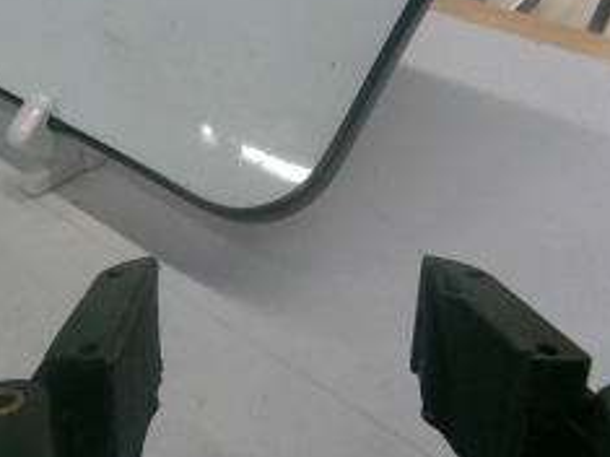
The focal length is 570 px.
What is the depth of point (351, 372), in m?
0.179
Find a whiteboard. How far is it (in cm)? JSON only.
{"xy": [208, 63], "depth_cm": 19.3}
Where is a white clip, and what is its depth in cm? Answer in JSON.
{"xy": [68, 157], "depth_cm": 23.4}
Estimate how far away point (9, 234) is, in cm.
21.7
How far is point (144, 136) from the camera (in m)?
0.199
